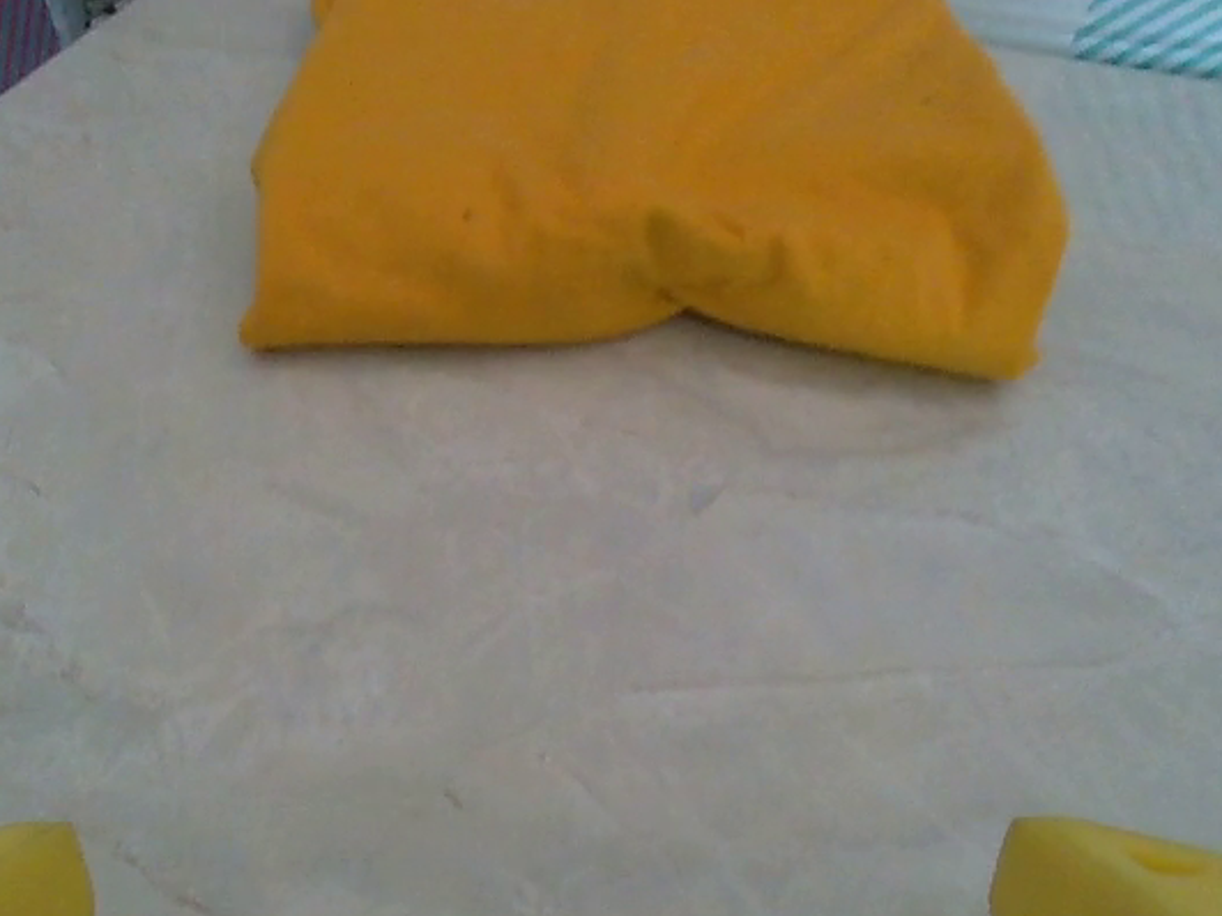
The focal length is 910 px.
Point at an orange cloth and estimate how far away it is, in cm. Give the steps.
Location: (502, 157)
Opposite edges: (258, 149), (1054, 179)
Size in pixels = √((1054 − 258)² + (179 − 149)²) = 797 px
Real size ≈ 20.0 cm
Depth = focal length × real size ÷ size in pixels = 910 × 20.0 ÷ 797 = 22.8 cm
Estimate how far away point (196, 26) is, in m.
0.349
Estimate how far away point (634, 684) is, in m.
0.176
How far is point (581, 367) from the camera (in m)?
0.234
